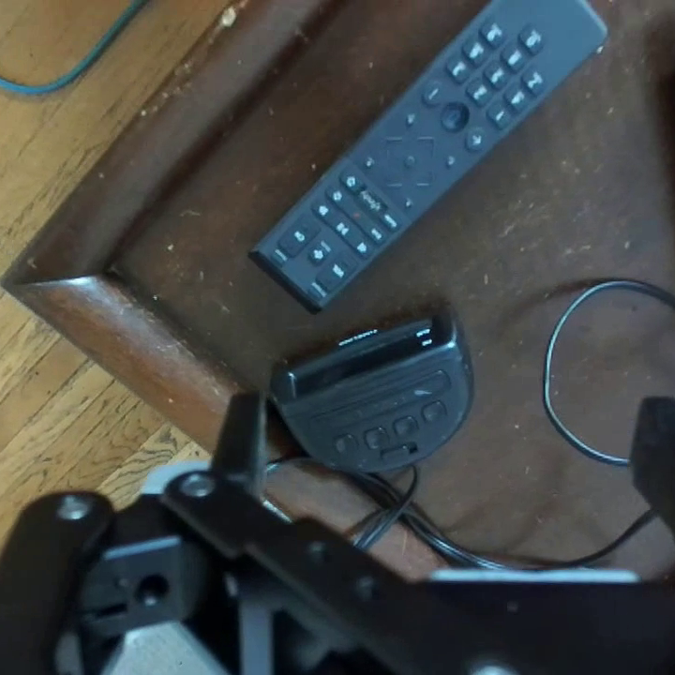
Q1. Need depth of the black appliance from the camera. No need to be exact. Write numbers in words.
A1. thirty-three centimetres

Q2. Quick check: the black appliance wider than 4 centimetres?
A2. yes

